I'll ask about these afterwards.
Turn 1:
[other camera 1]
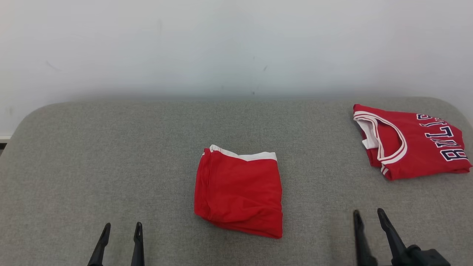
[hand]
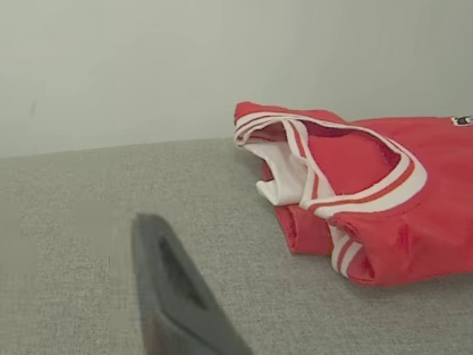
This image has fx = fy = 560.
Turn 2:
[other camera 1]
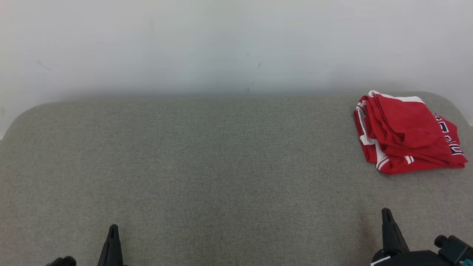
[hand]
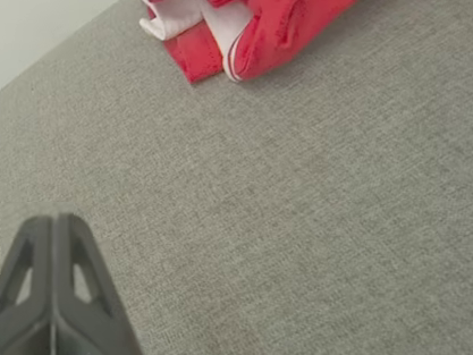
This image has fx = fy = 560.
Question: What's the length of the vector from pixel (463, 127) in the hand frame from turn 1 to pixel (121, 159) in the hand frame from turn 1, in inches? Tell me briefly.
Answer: ~9.4 inches

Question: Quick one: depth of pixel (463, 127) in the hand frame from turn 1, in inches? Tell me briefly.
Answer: 17.0 inches, roughly.

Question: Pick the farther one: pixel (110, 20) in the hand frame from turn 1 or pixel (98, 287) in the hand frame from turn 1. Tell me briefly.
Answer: Probably pixel (110, 20) in the hand frame from turn 1.

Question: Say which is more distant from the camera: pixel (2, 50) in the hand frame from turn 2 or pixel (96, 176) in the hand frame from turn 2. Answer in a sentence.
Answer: Pixel (2, 50) in the hand frame from turn 2 is further.

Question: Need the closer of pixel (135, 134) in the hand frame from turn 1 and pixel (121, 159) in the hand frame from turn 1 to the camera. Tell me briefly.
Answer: Should be pixel (121, 159) in the hand frame from turn 1.

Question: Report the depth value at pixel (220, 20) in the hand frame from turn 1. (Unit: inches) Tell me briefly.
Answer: Somewhere near 24.2 inches.

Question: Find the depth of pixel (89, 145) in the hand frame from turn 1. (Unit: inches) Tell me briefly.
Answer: Maybe 25.1 inches.

